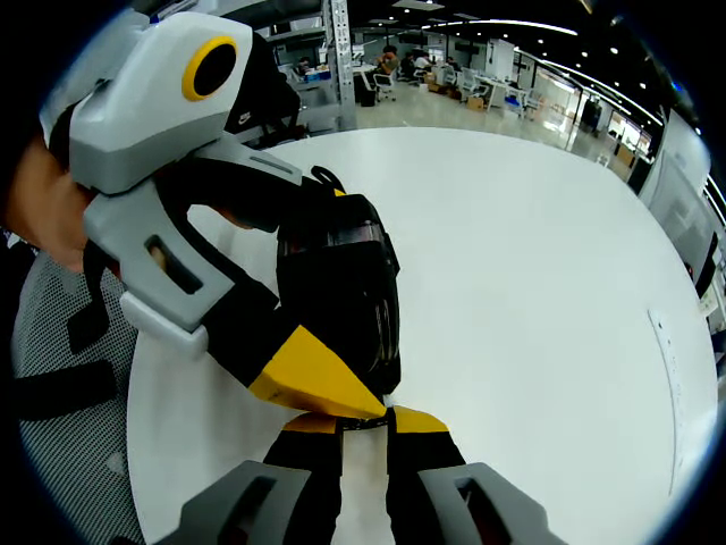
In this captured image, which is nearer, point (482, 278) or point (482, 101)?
point (482, 278)

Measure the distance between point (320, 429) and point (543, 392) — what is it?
0.496 feet

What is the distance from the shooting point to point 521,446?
4.21 inches

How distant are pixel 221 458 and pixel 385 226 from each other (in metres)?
0.23

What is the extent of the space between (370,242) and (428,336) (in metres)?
0.09

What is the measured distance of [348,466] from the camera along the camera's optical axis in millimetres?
113

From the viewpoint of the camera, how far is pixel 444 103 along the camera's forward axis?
2929 mm

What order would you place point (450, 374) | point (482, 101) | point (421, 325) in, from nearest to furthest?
point (450, 374), point (421, 325), point (482, 101)

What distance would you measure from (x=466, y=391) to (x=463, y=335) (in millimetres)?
39

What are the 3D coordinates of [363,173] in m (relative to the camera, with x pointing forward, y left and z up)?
(0.277, 0.004, 0.145)

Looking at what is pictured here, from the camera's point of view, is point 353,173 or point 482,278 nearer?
point 482,278

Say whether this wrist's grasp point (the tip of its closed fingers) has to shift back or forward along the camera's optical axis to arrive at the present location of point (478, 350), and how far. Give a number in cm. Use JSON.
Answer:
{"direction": "forward", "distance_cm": 2.2}

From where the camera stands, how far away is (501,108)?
288.8 centimetres

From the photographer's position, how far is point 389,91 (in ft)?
11.27

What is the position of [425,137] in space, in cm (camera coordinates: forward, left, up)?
(34.2, -10.1, 25.7)

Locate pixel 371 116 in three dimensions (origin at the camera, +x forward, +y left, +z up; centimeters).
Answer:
(247.3, -6.3, 218.3)

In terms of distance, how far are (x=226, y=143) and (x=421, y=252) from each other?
17.0 centimetres

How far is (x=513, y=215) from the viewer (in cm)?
22.1

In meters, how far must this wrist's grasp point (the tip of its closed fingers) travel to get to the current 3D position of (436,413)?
0.04

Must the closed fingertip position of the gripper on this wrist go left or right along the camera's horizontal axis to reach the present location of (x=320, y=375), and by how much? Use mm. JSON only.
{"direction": "left", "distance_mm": 19}

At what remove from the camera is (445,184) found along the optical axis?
0.25m

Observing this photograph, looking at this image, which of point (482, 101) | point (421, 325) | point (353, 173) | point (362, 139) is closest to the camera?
point (421, 325)

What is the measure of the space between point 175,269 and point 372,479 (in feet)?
0.47

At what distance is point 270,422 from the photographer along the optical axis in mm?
129

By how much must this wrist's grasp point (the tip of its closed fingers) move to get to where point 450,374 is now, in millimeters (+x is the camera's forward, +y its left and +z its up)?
(16, -50, 7)

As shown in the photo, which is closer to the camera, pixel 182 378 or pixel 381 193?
pixel 182 378

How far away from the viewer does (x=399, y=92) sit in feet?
11.08
